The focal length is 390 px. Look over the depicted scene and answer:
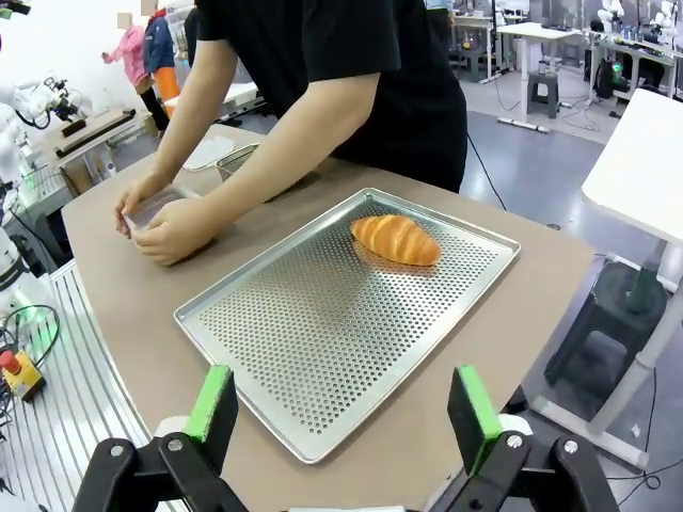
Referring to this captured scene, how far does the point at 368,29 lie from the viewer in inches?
17.76

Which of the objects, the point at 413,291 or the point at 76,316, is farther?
the point at 76,316

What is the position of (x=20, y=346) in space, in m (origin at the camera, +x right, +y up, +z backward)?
(-0.799, -0.205, -0.703)

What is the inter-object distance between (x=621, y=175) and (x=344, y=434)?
2.441ft

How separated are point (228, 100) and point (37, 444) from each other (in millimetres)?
1497

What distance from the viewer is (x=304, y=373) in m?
0.42

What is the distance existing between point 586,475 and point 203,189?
2.850ft

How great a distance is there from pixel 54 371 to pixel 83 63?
421.6cm

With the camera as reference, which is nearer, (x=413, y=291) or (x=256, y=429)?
(x=256, y=429)

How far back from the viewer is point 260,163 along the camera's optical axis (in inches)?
21.23

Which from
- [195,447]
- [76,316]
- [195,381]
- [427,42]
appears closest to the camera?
[195,447]

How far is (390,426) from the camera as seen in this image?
0.36 meters

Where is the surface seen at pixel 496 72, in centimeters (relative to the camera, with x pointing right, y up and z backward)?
(209.2, 259.7, -450.3)

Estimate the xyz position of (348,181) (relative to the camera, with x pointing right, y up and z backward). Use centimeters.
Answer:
(1.2, 16.0, -74.6)

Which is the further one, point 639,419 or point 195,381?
point 639,419

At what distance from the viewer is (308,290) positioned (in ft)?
1.71

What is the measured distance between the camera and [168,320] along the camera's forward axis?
51.7 cm

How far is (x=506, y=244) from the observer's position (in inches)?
20.69

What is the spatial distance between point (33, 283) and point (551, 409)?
160.9 cm

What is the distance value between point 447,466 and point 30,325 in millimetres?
992

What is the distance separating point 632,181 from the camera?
2.043ft

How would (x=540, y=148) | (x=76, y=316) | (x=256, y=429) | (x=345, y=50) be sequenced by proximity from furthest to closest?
(x=540, y=148), (x=76, y=316), (x=345, y=50), (x=256, y=429)

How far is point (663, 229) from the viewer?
1.639 feet
